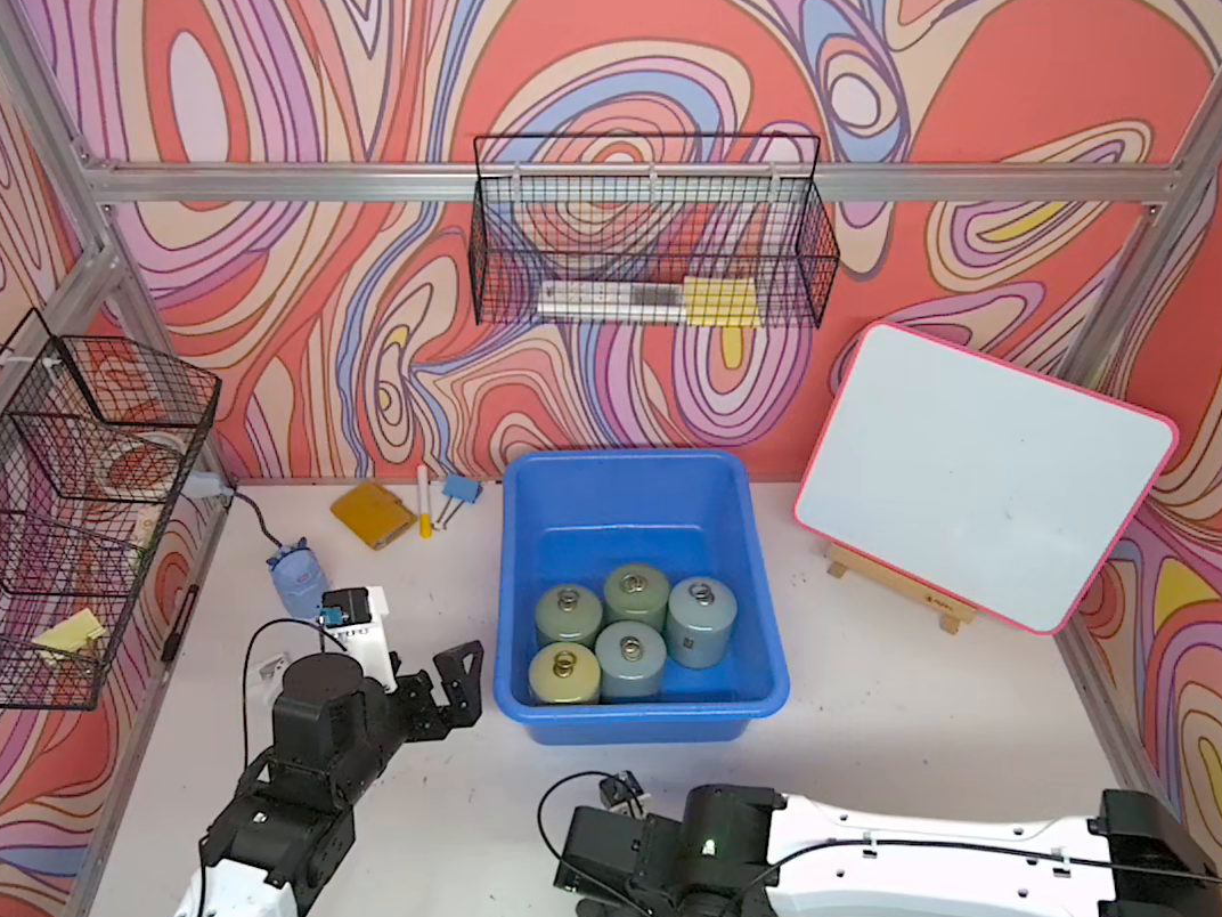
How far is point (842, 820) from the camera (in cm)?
49.8
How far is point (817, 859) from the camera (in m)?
0.48
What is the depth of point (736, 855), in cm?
50.8
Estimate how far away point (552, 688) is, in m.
0.91
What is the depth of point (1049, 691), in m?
1.01
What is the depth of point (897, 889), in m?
0.46
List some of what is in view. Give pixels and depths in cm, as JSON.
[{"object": "blue-grey tea canister", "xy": [630, 656], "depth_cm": 92.7}, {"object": "blue plastic basket", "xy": [567, 518], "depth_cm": 114.8}, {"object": "yellow sticky note pad", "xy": [376, 517], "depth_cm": 117.5}, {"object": "wooden whiteboard stand", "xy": [841, 561], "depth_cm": 108.0}, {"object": "small blue clip", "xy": [458, 488], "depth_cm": 121.4}, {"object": "pink framed whiteboard", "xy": [1009, 510], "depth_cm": 97.0}]
